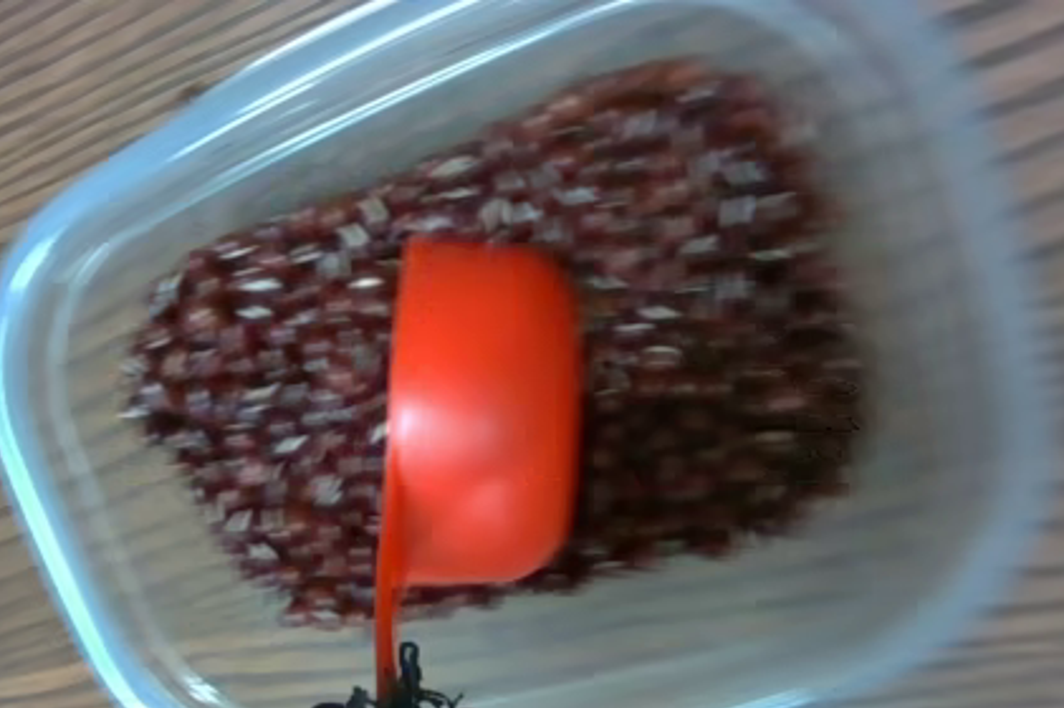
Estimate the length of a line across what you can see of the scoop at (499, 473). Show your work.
Physical size ≈ 3.3 cm
Opposite edges: (386, 466), (575, 479)
Size in pixels = √((575 − 386)² + (479 − 466)²) = 189 px
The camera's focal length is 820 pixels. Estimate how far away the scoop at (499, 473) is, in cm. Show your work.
Depth = focal length × physical size / size in pixels = 820 × 3.3 / 189 = 14.3 cm
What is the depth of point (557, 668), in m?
0.211
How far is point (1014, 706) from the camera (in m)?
0.187
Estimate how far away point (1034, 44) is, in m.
0.156
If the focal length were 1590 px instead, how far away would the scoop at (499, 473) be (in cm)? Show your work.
Depth = focal length × physical size / size in pixels = 1590 × 3.3 / 189 = 27.8 cm
